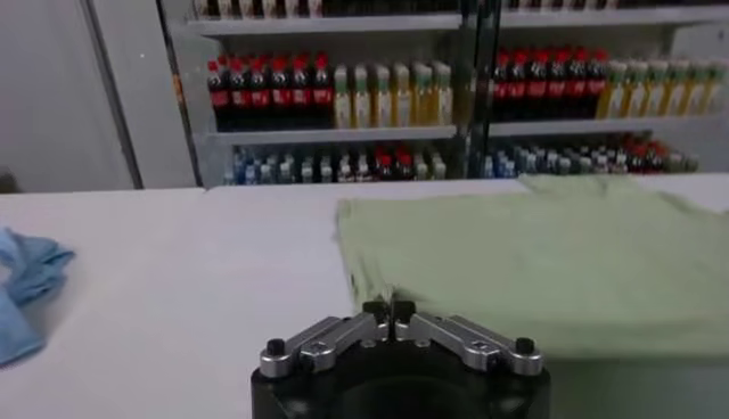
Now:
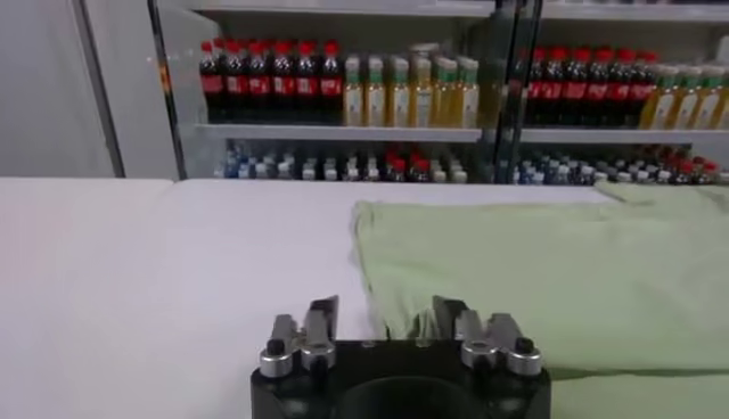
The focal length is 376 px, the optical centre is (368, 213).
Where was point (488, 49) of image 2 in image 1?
[459, 56]
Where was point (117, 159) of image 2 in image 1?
[133, 164]
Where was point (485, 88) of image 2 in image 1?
[458, 90]
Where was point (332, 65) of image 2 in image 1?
[322, 77]
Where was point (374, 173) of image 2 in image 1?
[364, 168]
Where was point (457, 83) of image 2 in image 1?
[433, 87]
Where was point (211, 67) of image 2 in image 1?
[218, 84]
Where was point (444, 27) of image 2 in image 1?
[422, 35]
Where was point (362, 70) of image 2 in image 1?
[349, 79]
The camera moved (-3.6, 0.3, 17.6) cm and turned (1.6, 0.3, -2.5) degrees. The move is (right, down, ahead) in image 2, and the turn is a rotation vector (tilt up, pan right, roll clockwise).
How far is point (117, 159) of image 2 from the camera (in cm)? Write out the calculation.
Same point in image 1: (133, 164)
Lens distortion: small
Corrected for the turn = (133, 164) rotated by (-1.6, -0.3, 2.5) degrees = (133, 164)
Disparity in x = 133 - 117 = 16 px
Pixels from centre = 133 - 368 = -235 px
Depth = (focal length × move right - pixels from centre × move ahead) / disparity = (376 × (-3.6) - (-235) × 17.6) / 16 = (-1353.6 - (-4136)) / 16 = 2782.4 / 16 = 173.9 cm
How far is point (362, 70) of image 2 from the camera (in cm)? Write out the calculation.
Same point in image 1: (349, 79)
Lens distortion: small
Corrected for the turn = (349, 79) rotated by (-1.6, -0.3, 2.5) degrees = (353, 90)
Disparity in y = 90 - 70 = 20 px
Pixels from centre = 90 - 213 = -123 px
Depth = (focal length × move down - pixels from centre × move ahead) / disparity = (376 × 0.3 - (-123) × 17.6) / 20 = (112.8 - (-2164.8)) / 20 = 2277.6 / 20 = 113.9 cm
